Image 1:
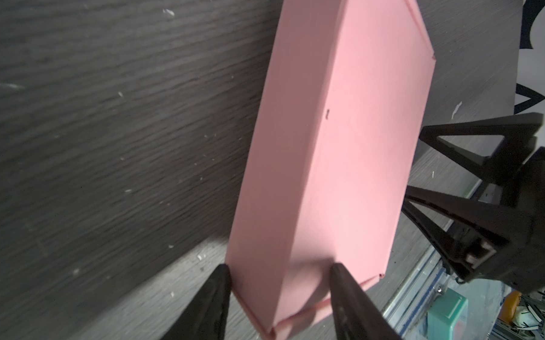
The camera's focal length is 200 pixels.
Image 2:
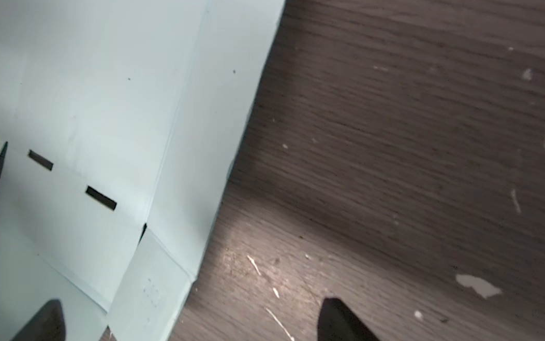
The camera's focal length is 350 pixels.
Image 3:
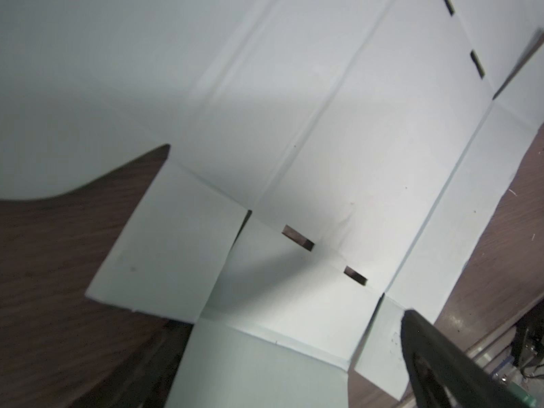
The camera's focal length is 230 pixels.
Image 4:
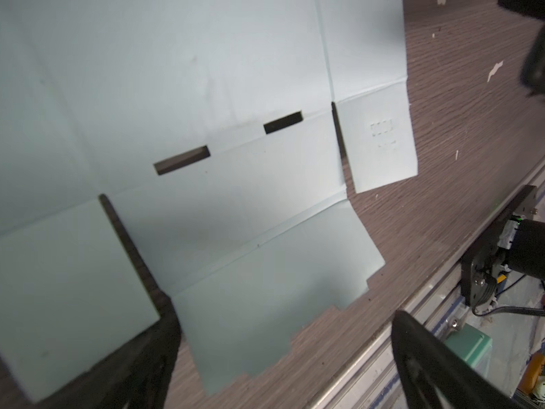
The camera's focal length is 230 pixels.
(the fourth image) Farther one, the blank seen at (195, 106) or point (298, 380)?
That would be point (298, 380).

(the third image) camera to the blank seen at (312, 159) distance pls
The camera is 10.5 cm from the blank seen at (312, 159).

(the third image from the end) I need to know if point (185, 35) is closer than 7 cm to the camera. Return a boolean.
False

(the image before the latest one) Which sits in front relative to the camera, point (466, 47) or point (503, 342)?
Point (466, 47) is the nearer one.

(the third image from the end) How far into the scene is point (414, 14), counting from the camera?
It's roughly 13.4 cm from the lens.

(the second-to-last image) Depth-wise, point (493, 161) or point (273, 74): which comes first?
Point (273, 74), it seems.

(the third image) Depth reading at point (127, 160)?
Depth: 8.2 cm.

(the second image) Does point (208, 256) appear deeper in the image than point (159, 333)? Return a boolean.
True

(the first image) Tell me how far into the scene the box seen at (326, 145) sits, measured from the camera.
About 8.2 cm.

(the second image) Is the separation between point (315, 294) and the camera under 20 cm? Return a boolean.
True

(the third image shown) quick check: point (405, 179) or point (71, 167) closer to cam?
Point (71, 167) is nearer.

